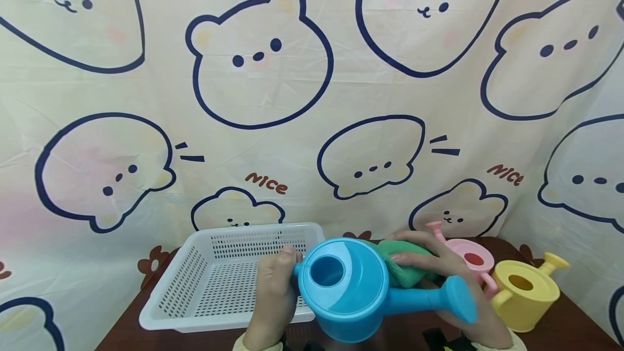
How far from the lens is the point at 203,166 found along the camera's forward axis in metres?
0.549

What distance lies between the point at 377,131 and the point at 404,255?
33.3cm

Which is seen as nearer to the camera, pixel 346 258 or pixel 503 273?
pixel 346 258

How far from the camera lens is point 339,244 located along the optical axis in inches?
10.80

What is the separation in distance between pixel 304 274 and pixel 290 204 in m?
0.375

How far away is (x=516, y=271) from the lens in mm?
454

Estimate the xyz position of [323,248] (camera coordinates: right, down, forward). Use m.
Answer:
(0.007, 0.095, 0.273)

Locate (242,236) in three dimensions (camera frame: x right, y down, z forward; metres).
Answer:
(-0.203, 0.182, 0.627)

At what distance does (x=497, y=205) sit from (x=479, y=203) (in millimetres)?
51

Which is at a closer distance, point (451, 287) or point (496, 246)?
point (451, 287)

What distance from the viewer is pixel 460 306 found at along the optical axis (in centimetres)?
20.4

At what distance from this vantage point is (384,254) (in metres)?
0.263

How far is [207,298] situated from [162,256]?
0.707ft

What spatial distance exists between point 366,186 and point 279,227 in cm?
26.1

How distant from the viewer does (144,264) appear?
583 millimetres

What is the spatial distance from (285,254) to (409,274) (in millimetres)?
142

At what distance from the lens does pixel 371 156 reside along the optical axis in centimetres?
55.2

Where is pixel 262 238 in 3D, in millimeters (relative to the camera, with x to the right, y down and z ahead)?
(-150, 189, 630)

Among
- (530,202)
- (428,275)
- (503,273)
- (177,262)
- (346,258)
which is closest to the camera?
(346,258)

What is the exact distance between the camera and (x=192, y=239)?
571mm

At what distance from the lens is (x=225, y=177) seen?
565 mm

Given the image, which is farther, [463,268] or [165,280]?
[165,280]

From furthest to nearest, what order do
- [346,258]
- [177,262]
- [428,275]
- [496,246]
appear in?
[496,246] → [177,262] → [428,275] → [346,258]
